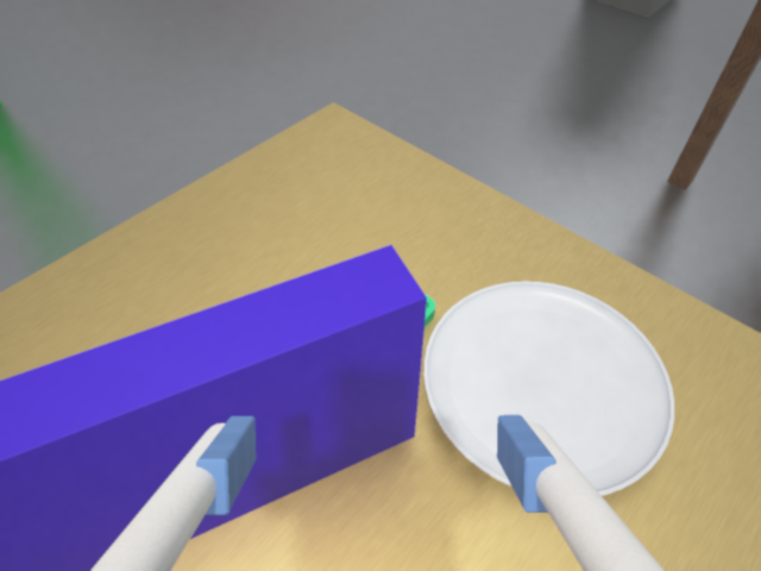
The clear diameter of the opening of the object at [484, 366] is 18.3 cm.
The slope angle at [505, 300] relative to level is 22°.
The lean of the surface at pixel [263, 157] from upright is 90°.
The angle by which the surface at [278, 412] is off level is 90°.
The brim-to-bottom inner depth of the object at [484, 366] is 1.3 cm.
